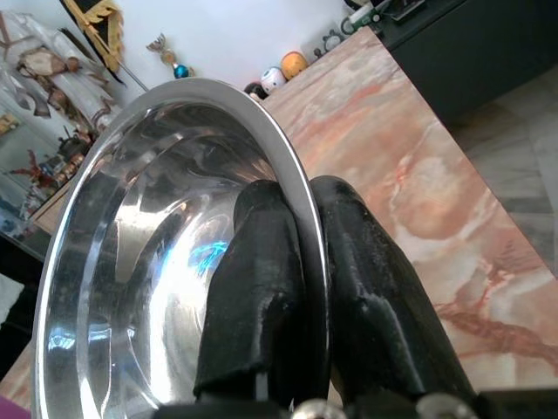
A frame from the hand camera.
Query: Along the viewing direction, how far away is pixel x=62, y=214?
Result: Looks like 6.0in.
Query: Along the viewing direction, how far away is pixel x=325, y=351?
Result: Looks like 2.5in.
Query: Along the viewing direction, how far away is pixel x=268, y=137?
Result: Looks like 3.2in.
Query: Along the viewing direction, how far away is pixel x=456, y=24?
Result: Looks like 36.3in.
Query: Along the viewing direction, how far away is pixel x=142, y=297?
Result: Looks like 6.4in.
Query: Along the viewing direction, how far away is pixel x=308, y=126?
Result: Looks like 23.7in.
